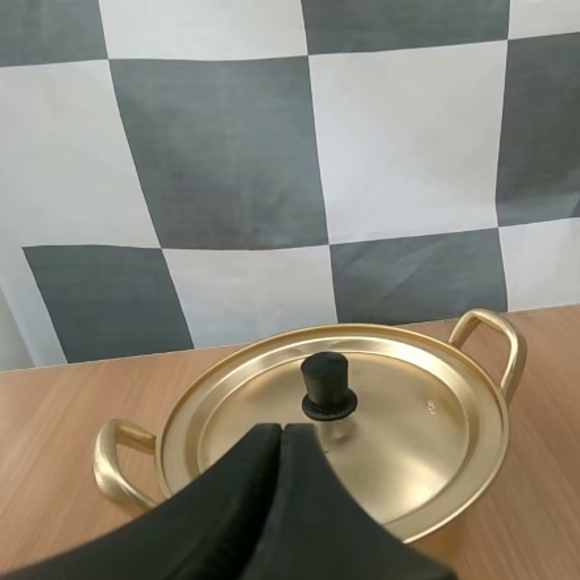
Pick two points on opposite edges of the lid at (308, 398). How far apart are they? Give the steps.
Real span ≈ 16.7 cm
Edges: (200, 377), (506, 438)
Apparent span = sqrt((506 - 200)^2 + (438 - 377)^2) = 312 px
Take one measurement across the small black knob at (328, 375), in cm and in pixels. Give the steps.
Real span ≈ 3.2 cm
Edges: (327, 352), (330, 419)
Apparent span = sqrt((330 - 327)^2 + (419 - 352)^2) = 67 px
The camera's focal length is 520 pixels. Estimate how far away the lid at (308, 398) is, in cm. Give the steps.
Distance from the camera = focal length * real span / apparent span = 520 * 16.7 / 312 = 27.8 cm
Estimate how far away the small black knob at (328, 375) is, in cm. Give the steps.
Distance from the camera = focal length * real span / apparent span = 520 * 3.2 / 67 = 24.8 cm
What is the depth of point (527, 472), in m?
0.302
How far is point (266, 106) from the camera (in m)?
0.423
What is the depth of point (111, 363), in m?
0.456
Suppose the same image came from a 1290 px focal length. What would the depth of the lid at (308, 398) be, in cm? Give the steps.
Distance from the camera = focal length * real span / apparent span = 1290 * 16.7 / 312 = 69.0 cm
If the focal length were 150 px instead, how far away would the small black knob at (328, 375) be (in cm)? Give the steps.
Distance from the camera = focal length * real span / apparent span = 150 * 3.2 / 67 = 7.2 cm
